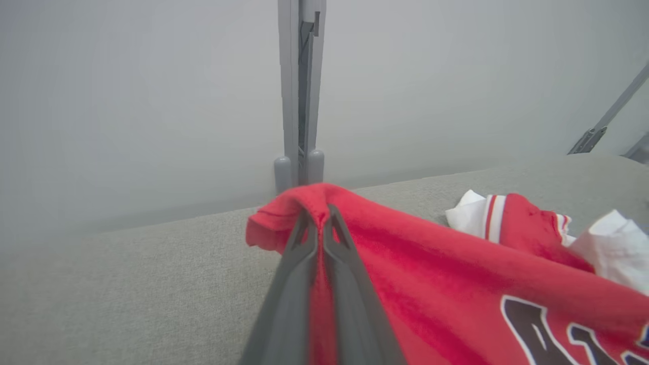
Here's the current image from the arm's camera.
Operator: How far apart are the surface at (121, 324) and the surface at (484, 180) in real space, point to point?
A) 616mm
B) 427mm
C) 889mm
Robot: B
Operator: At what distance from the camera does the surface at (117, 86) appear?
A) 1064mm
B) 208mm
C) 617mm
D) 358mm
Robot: D
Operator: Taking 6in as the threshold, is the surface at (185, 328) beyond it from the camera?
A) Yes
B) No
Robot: A
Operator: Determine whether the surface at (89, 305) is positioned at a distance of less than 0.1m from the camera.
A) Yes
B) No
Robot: B
